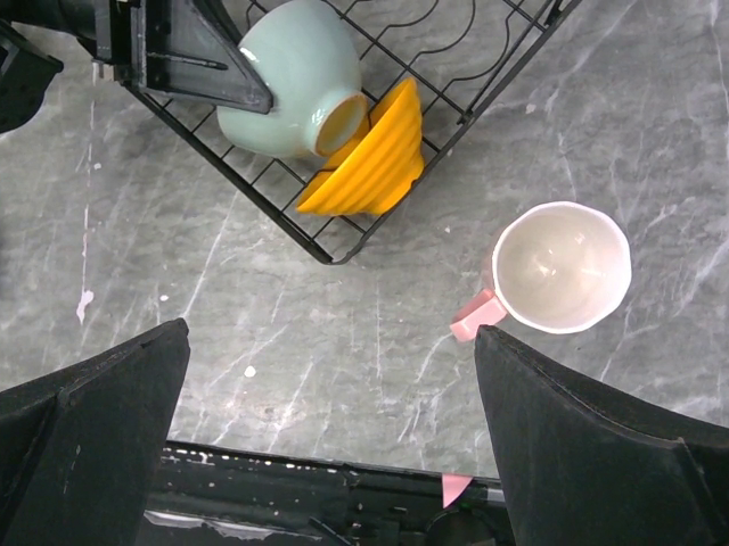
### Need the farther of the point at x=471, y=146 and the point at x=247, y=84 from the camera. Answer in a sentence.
The point at x=471, y=146 sits farther back.

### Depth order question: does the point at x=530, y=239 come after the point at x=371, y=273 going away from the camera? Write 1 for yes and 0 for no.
0

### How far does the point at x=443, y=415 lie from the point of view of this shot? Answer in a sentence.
The depth is 431 mm.

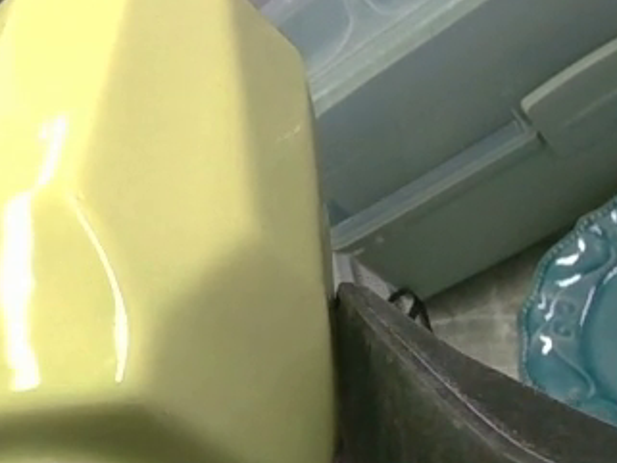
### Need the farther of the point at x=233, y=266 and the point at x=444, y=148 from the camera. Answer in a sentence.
The point at x=444, y=148 sits farther back.

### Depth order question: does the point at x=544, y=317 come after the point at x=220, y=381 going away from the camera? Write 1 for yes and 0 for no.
1

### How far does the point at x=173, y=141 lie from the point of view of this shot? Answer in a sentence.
The depth is 128 mm.

